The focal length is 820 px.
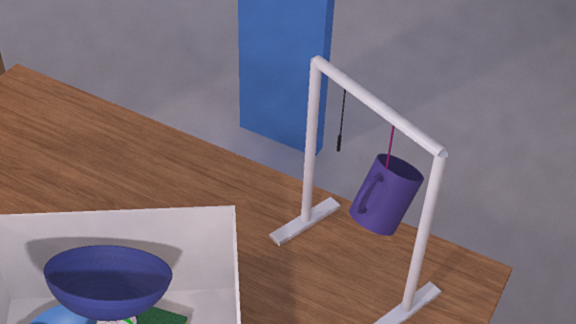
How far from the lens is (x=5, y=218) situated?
132.6 centimetres

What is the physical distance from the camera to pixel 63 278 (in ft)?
4.20

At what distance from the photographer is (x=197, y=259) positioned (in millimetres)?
1437

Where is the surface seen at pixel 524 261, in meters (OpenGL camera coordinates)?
(0.715, -0.300, -2.435)

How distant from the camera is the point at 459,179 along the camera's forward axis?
8.782 ft

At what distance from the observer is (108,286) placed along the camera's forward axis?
1.32 m

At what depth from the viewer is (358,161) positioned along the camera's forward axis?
272.3cm

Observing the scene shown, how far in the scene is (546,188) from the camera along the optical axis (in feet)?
8.72

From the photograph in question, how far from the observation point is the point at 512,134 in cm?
284.3

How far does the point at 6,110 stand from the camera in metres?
1.83
